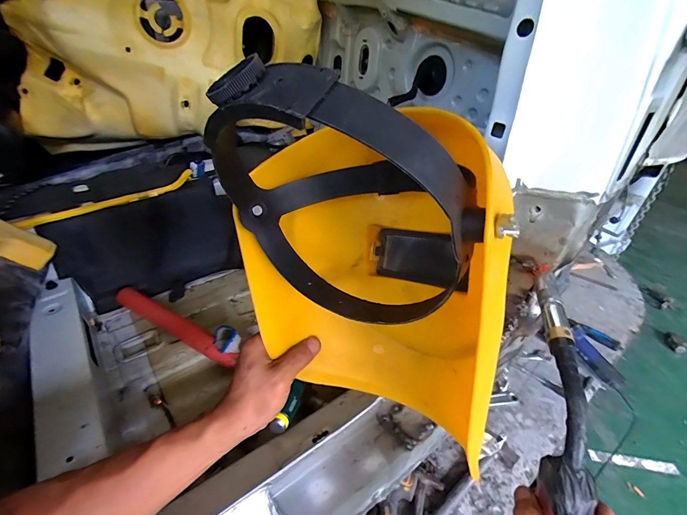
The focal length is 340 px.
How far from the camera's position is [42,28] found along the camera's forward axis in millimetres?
994

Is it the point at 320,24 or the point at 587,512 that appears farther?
the point at 320,24

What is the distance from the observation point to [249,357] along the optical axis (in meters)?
0.35

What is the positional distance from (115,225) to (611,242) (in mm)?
2850

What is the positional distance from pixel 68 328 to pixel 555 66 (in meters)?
0.86

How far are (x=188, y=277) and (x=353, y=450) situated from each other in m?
0.62

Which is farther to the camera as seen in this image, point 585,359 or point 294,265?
point 585,359

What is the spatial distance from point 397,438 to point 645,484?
5.493 feet

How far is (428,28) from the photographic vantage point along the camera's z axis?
0.79 metres

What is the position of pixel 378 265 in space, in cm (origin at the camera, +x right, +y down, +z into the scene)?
(4.0, 0.9, 38.7)

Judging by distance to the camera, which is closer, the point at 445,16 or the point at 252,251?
the point at 252,251

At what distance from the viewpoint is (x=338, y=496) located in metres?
0.41

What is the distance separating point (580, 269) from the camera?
5.822 ft

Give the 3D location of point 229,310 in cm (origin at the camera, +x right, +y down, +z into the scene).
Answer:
(-26.8, 12.6, 79.9)

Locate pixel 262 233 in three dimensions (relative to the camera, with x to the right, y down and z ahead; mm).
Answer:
(-78, -23, 324)

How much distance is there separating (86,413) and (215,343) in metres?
0.21

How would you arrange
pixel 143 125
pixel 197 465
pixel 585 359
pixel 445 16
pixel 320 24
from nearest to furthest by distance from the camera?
pixel 197 465, pixel 445 16, pixel 320 24, pixel 143 125, pixel 585 359

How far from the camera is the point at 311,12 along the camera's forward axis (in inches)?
37.12

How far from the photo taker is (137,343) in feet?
2.32

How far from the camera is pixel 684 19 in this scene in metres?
0.28

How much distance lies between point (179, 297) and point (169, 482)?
57.9cm

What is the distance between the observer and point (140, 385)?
63.8 centimetres

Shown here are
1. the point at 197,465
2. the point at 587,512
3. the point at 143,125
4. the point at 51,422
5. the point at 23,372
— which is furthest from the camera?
the point at 143,125
